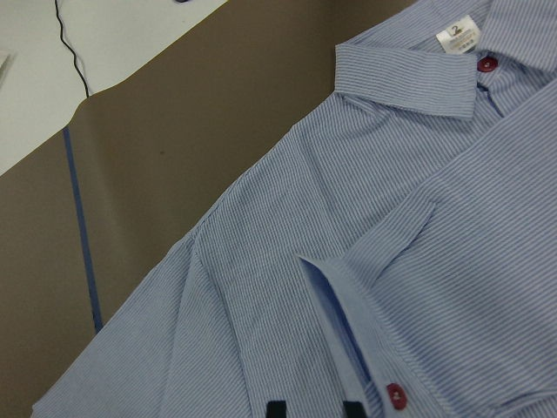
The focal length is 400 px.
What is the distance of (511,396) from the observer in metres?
0.228

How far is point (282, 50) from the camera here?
1.206 feet

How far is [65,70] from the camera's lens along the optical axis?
2.290 feet

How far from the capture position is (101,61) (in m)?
0.661

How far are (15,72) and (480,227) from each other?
0.863m

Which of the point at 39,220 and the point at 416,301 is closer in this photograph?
the point at 416,301

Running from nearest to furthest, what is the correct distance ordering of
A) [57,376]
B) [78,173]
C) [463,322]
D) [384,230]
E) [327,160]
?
1. [463,322]
2. [384,230]
3. [327,160]
4. [57,376]
5. [78,173]

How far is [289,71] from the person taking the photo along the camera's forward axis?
1.177 feet

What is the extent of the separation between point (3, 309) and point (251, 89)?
1.229ft

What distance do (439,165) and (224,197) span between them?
177 millimetres

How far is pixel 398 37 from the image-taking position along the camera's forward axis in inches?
12.47

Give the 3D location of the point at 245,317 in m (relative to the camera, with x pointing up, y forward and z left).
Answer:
(-0.087, 0.318, 0.027)

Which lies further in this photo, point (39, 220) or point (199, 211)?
point (39, 220)

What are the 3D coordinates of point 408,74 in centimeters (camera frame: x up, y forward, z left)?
(10.0, 30.2, -9.7)

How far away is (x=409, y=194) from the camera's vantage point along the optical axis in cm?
28.2

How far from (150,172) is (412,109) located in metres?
0.255

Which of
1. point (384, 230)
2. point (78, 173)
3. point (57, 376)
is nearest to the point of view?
point (384, 230)

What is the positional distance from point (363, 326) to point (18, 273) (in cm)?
40.2

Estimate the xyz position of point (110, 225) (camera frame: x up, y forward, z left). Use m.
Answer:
(-0.018, 0.411, 0.172)

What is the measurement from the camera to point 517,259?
0.805 ft

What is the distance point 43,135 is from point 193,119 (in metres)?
0.424

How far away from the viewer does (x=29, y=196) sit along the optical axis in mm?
483
